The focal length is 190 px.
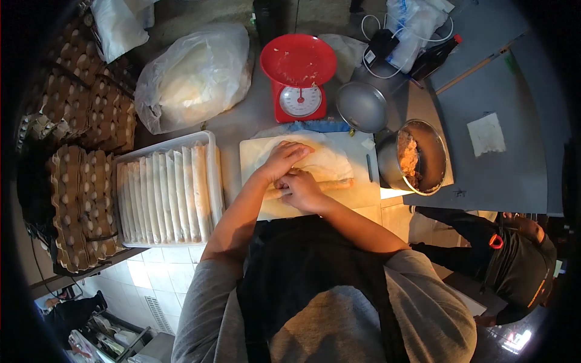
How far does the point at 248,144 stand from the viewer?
1.509 ft

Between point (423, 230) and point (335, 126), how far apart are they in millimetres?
1425

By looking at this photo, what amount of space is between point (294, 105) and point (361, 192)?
11.57 inches

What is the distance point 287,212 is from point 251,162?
15.8 centimetres

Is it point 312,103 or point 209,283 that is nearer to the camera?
point 209,283

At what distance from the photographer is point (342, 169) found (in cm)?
47.7

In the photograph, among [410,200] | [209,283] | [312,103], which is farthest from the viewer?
[410,200]

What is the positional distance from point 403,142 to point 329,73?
12.02 inches

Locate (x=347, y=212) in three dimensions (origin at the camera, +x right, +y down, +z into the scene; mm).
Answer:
(108, 54, 363)

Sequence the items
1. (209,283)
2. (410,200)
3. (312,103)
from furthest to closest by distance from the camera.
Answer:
1. (410,200)
2. (312,103)
3. (209,283)

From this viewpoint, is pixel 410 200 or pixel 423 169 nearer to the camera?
pixel 423 169

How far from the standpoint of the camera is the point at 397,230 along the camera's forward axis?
134.6cm

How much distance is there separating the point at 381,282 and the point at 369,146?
0.37m

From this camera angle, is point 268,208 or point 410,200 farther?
point 410,200

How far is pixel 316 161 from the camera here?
0.47m

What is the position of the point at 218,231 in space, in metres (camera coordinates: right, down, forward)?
(-0.139, 0.084, 0.315)

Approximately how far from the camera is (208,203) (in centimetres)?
39.4

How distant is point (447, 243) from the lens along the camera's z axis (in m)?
1.27

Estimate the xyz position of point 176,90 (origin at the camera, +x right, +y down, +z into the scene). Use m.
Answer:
(-0.331, -0.270, 0.396)

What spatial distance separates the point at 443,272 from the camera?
902 mm

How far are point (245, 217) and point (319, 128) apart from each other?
12.12 inches

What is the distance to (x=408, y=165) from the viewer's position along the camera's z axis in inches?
19.55

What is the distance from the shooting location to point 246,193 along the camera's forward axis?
0.36m
